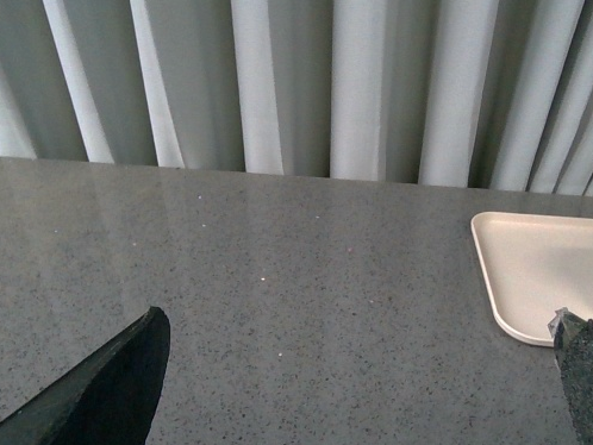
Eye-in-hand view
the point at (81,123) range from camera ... 73.0 cm
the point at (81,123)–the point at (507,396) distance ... 67.7 cm
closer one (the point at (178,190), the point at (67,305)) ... the point at (67,305)
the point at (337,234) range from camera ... 57.7 cm
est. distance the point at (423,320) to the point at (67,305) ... 34.5 cm
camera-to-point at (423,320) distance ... 44.2 cm
